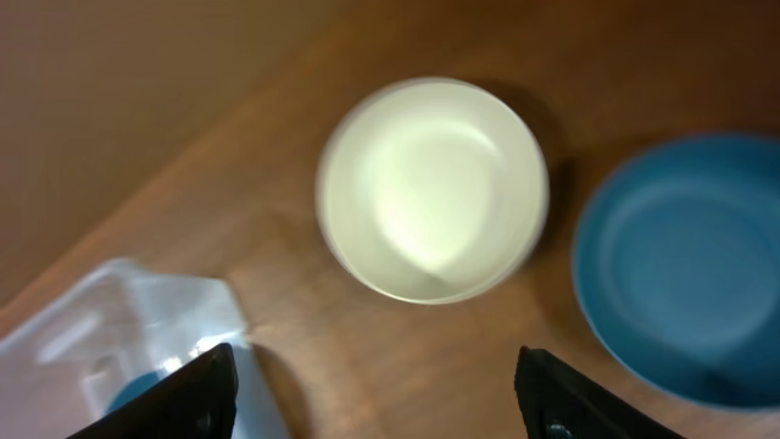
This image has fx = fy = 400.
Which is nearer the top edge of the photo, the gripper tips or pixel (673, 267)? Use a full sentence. Pixel (673, 267) is nearer the top of the photo than the gripper tips.
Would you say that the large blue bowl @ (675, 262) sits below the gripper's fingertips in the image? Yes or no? No.
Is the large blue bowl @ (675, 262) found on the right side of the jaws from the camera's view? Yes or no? yes
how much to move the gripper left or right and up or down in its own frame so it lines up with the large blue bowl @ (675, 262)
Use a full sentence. To line the gripper up with the large blue bowl @ (675, 262) in its own frame, it should move 24.5 centimeters to the right and 10.2 centimeters down.
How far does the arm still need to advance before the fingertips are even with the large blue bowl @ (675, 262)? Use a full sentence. The along-axis distance from the fingertips to the large blue bowl @ (675, 262) works out to 21.8 centimeters.
